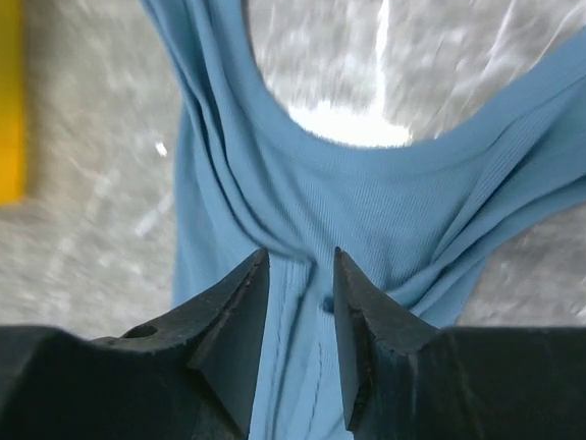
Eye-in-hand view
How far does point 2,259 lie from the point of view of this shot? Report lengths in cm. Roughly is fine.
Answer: 36 centimetres
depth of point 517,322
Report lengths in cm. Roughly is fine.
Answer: 21 centimetres
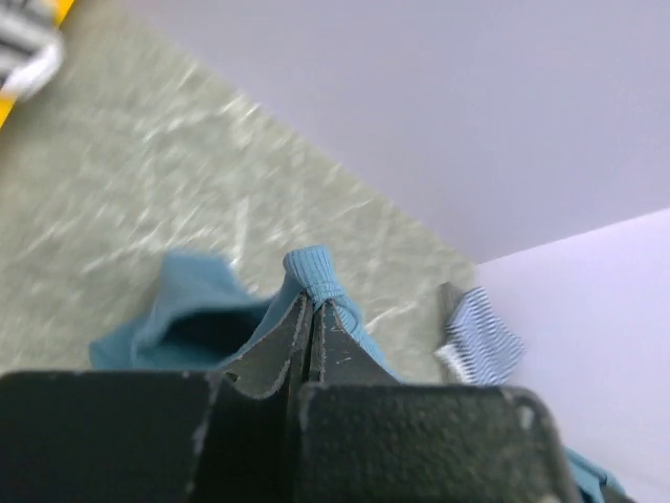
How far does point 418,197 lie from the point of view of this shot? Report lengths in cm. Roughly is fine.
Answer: 81 centimetres
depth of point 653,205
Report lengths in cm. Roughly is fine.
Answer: 78 centimetres
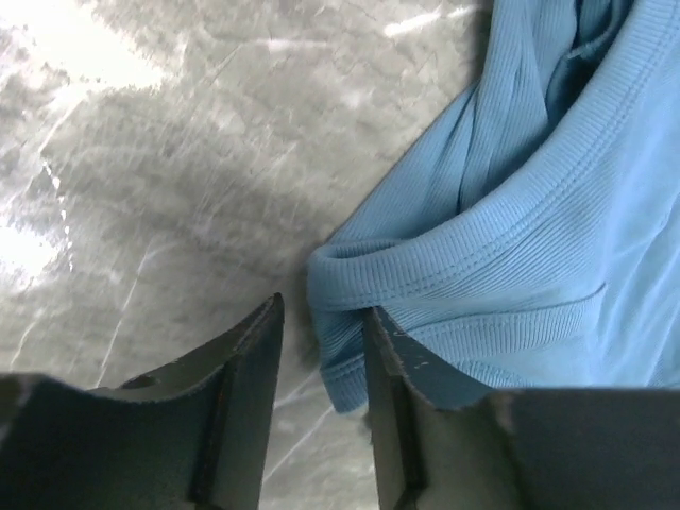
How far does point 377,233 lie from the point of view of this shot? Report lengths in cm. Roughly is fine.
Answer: 16 centimetres
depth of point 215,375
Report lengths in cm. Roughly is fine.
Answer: 8 centimetres
